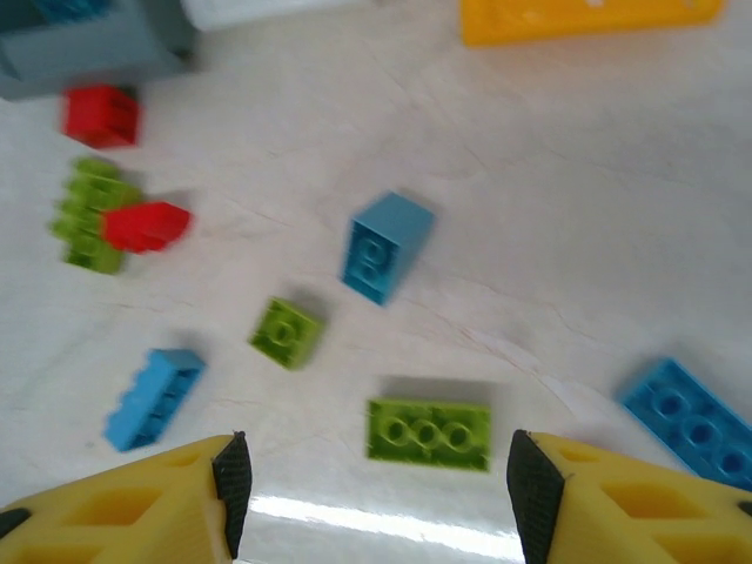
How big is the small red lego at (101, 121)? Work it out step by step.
Real size: about 4.5 cm
Edges: (101, 85), (101, 148)
Size in pixels = 148 - 85 = 63 px
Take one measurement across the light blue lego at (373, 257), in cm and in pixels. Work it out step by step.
Real size: about 6.0 cm
Edges: (355, 289), (407, 199)
Size in pixels = sqrt((407 - 355)^2 + (289 - 199)^2) = 104 px
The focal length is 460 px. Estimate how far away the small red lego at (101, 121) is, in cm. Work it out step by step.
Depth = focal length * real size / size in pixels = 460 * 4.5 / 63 = 32.9 cm
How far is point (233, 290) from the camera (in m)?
0.300
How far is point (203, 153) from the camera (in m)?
0.320
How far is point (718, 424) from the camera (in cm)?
20.1
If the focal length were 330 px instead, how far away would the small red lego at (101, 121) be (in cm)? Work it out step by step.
Depth = focal length * real size / size in pixels = 330 * 4.5 / 63 = 23.6 cm
